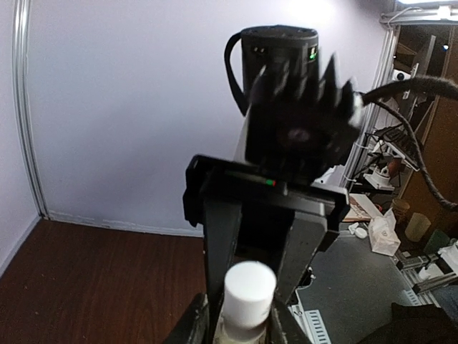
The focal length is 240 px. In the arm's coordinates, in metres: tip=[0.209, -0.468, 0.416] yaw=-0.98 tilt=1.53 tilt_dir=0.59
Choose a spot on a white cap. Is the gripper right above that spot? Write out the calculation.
White cap: at (250, 281)
Spot straight below the gripper: (238, 304)
Error right in the picture: about 0.000 m
Error up in the picture: about -0.013 m (measured in the arm's xy plane; from this camera angle, the point appears above the landing spot)
Picture right, in the arm's axes = (cos(yaw), sin(yaw)) = (cos(-0.98), sin(-0.98)) = (0.557, -0.830)
Picture up, in the arm's axes = (-sin(yaw), cos(yaw)) = (0.830, 0.557)
Move = error right * picture right + error up * picture up = 0.000 * (0.557, -0.830) + (-0.013) * (0.830, 0.557) = (-0.011, -0.007) m
Target = tip + move = (0.209, -0.468) + (-0.011, -0.007) = (0.198, -0.475) m
Length of the move = sqrt((-0.011)^2 + (-0.007)^2) = 0.013 m
Lined up (within 0.02 m)? 0.013 < 0.02, so yes
